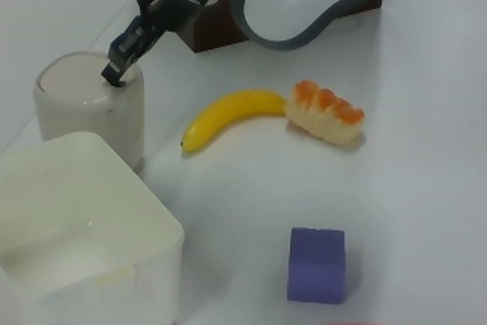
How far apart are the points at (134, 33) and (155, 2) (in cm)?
4.8
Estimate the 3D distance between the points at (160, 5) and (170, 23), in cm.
2.6
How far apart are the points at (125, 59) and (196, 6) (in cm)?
10.2
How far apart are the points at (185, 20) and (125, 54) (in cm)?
8.0
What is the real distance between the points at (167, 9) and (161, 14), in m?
0.010
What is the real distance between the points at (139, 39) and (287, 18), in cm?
23.0
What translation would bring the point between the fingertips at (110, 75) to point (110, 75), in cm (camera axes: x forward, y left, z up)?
-1.6, 0.0, -0.2
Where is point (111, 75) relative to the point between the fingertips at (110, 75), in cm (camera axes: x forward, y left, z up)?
-2.0, -0.2, -0.2
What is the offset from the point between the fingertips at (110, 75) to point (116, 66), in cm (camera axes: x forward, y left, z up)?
-2.8, -0.8, 0.8
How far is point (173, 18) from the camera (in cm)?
104.1
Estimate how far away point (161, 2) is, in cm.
103.1
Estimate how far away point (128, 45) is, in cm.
106.1
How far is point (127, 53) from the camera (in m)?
1.059
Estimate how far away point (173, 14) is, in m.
1.036
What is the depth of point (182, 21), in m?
1.048
